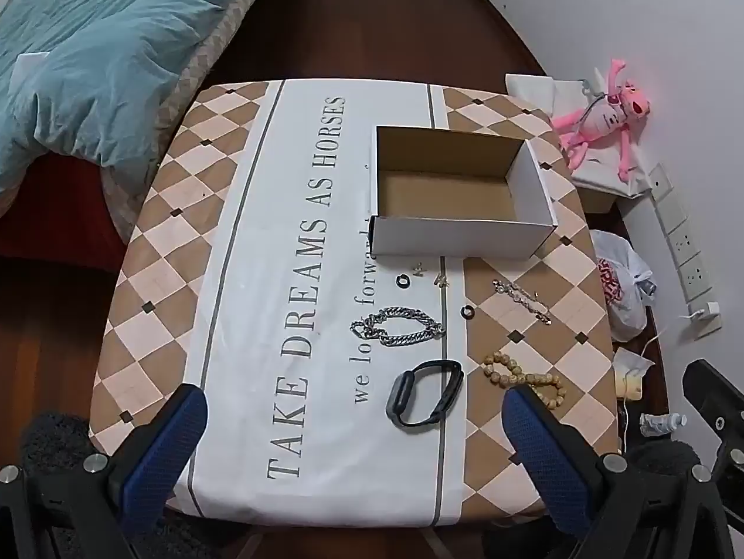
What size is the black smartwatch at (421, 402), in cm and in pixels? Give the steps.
Real size ≈ 6.7 cm
Edge pixels: (411, 429), (437, 360)
Apparent size = √((437 − 411)² + (429 − 360)²) = 74 px
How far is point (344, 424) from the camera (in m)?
0.302
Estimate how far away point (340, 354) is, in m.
0.329
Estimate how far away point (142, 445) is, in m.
0.073
